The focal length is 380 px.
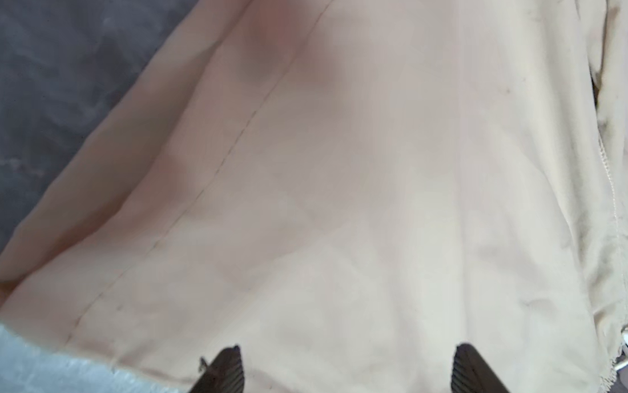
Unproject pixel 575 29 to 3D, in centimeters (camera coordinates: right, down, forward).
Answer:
(17.2, -10.3, 22.9)

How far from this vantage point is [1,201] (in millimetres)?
116

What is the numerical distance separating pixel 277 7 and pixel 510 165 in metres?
0.17

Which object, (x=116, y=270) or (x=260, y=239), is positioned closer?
(x=116, y=270)

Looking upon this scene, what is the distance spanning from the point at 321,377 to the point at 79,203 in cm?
13.4

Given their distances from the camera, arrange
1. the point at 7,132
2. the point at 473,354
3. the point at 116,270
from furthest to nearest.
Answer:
1. the point at 116,270
2. the point at 7,132
3. the point at 473,354

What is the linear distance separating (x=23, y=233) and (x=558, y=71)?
0.28 meters

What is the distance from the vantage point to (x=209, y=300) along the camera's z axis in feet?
0.52

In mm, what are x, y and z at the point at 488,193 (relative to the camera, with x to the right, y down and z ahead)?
(106, -2, 226)

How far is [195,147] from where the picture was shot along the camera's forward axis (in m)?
0.14

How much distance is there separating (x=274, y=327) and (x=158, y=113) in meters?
0.10

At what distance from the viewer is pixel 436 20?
17.0 centimetres

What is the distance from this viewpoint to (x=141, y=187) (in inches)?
5.22

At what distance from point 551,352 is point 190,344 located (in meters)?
0.29

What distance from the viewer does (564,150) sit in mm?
255

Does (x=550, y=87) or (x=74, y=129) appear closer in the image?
(x=74, y=129)

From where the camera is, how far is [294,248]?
171 millimetres

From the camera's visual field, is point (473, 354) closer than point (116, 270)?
Yes

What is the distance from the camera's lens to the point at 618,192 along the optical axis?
0.28 m

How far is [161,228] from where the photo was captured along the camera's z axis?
0.459 feet

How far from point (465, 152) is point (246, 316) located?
0.14 metres

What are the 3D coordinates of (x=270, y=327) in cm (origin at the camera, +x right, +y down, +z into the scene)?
(-1.7, 5.1, 17.7)

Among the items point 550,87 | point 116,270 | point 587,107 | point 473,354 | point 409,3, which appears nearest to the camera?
point 473,354
